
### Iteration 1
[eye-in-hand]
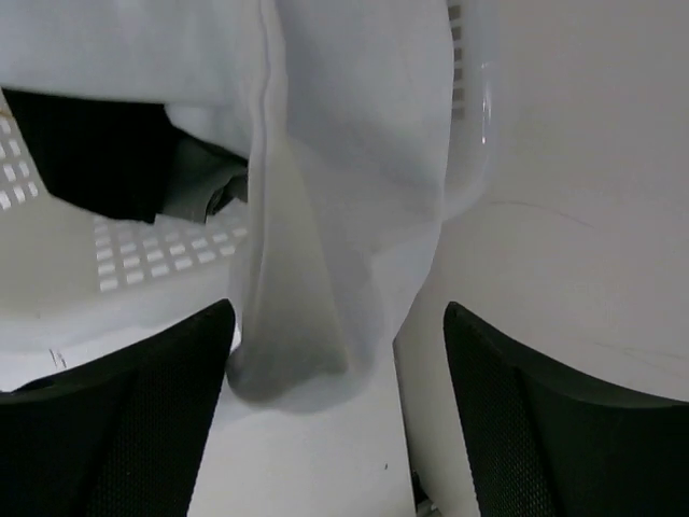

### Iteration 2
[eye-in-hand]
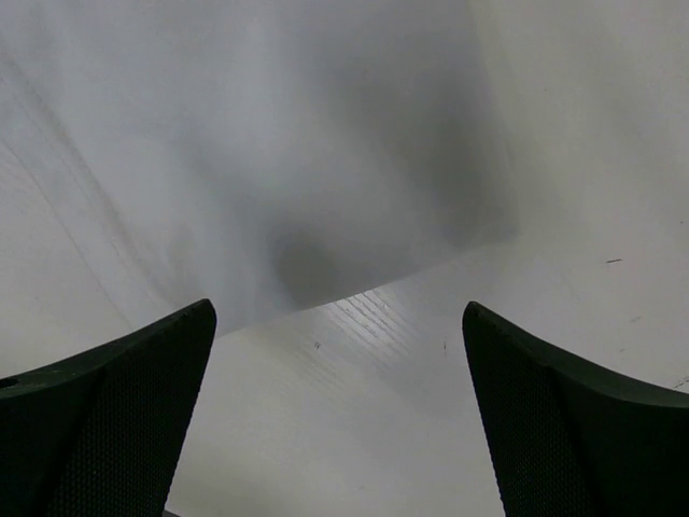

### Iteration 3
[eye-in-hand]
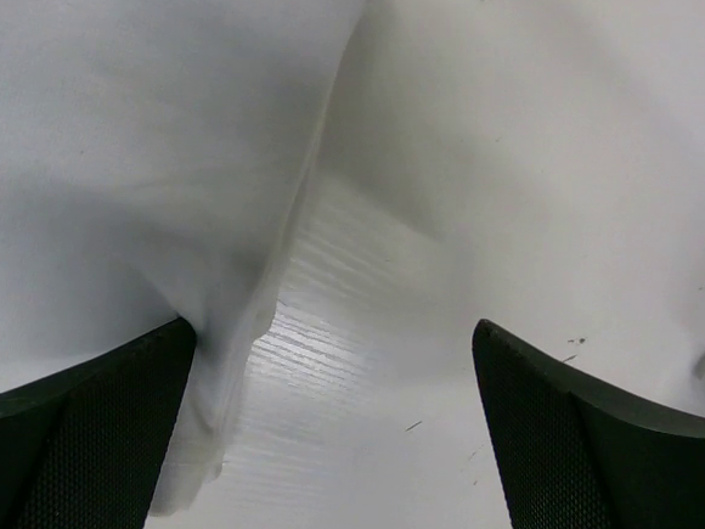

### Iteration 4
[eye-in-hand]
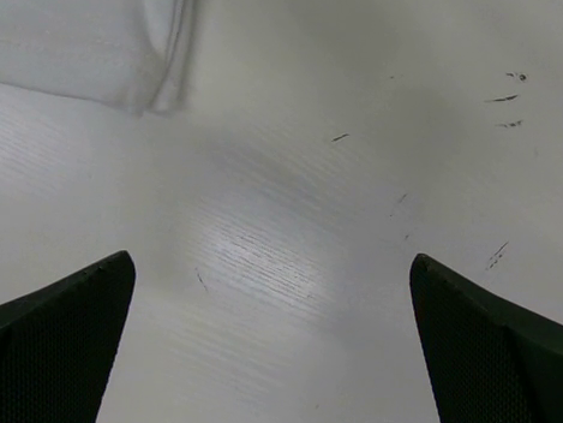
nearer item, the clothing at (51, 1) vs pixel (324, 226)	the clothing at (51, 1)
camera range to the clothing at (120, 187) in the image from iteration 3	12.7 centimeters
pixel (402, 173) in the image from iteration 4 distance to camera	22.7 centimeters
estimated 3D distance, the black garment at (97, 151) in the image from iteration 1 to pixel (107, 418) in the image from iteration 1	15.2 centimeters
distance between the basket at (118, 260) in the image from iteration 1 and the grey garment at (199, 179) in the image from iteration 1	5.9 centimeters
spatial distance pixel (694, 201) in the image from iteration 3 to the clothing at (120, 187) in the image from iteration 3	22.7 centimeters
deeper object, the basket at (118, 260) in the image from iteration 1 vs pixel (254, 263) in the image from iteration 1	the basket at (118, 260) in the image from iteration 1
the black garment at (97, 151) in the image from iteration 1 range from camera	18.6 centimeters
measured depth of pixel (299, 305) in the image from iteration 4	25.4 centimeters
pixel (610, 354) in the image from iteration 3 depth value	23.7 centimeters
